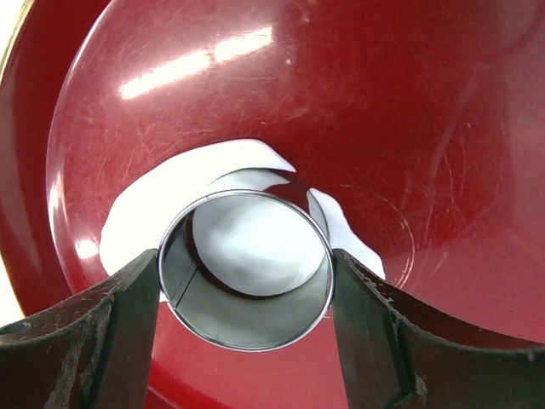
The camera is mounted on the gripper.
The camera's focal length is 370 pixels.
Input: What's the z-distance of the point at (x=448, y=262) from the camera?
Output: It's 16.8 centimeters away.
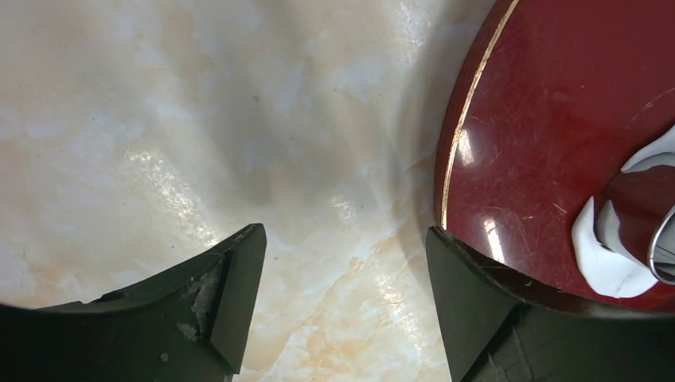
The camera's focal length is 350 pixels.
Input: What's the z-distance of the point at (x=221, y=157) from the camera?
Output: It's 15.1 centimeters away.
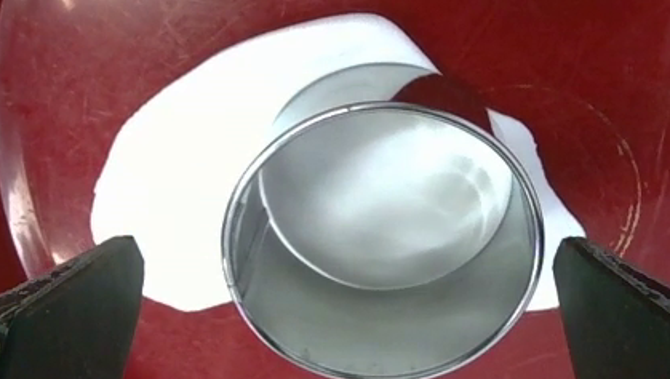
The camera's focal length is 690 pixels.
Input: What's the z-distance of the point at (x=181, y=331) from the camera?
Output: It's 21.5 centimeters away.
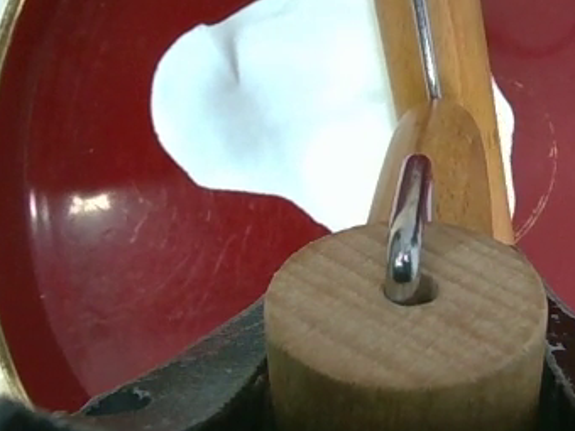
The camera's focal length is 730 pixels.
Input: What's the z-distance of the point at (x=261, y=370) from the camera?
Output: It's 8.8 centimeters away.
